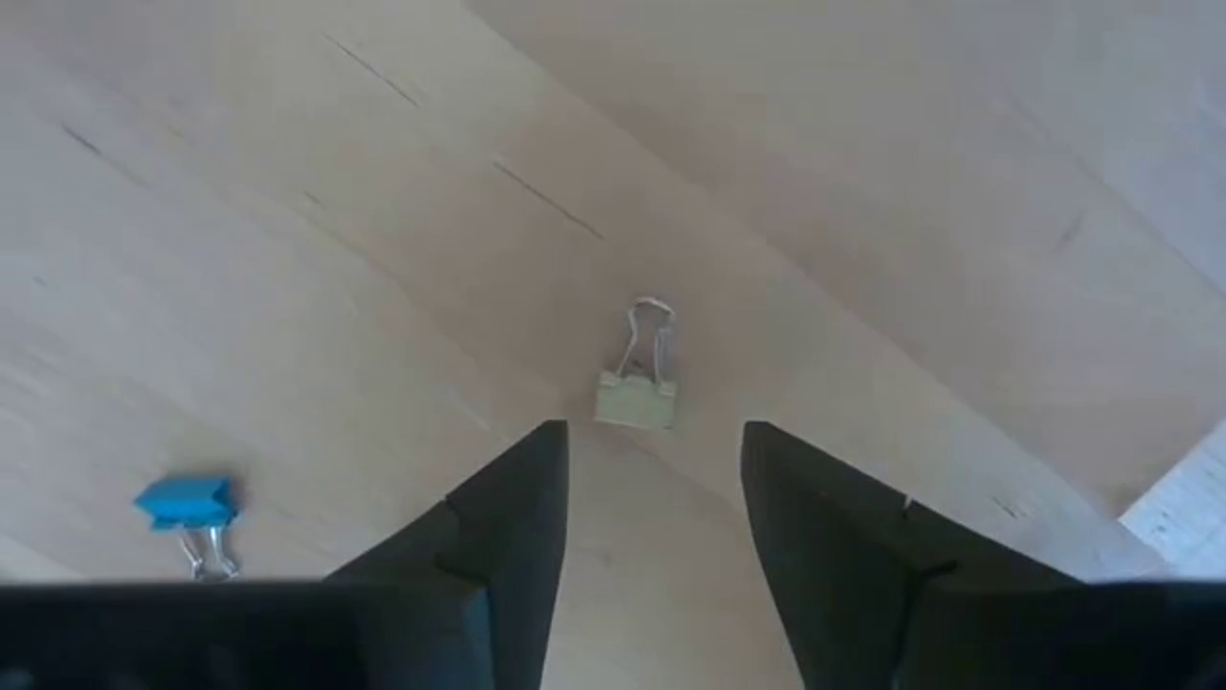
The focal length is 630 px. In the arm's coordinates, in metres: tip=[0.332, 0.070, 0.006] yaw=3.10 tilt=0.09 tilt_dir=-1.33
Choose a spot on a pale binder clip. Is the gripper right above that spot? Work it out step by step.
Pale binder clip: pixel (638, 397)
Spot straight below the gripper: (670, 422)
Gap right in the image ~ -0.006 m
Gap up in the image ~ 0.006 m
Image right, in the arm's axes = (cos(yaw), sin(yaw)) = (cos(3.10), sin(3.10)) = (-0.999, 0.042)
Image up, in the arm's axes = (-sin(yaw), cos(yaw)) = (-0.042, -0.999)
Move = gap right * image right + gap up * image up = -0.006 * (-0.999, 0.042) + 0.006 * (-0.042, -0.999) = (0.006, -0.006) m
New position = tip + move = (0.332, 0.070) + (0.006, -0.006) = (0.338, 0.064) m
Length of the move = sqrt(0.006**2 + (-0.006)**2) = 0.008 m
Lined up (within 0.02 m)? 0.008 < 0.02, so yes
